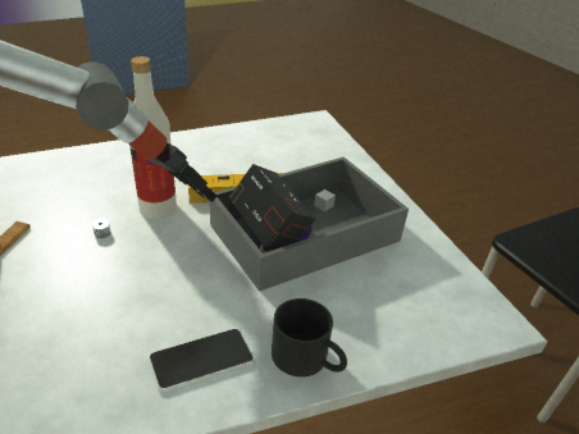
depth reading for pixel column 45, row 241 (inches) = 37.2
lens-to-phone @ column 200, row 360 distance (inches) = 29.4
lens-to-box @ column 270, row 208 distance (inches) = 34.6
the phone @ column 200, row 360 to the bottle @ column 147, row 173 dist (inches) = 14.9
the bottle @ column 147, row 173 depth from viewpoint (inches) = 37.6
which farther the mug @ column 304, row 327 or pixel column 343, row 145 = pixel column 343, row 145
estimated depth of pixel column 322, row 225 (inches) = 40.6
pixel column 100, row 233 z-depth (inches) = 37.6
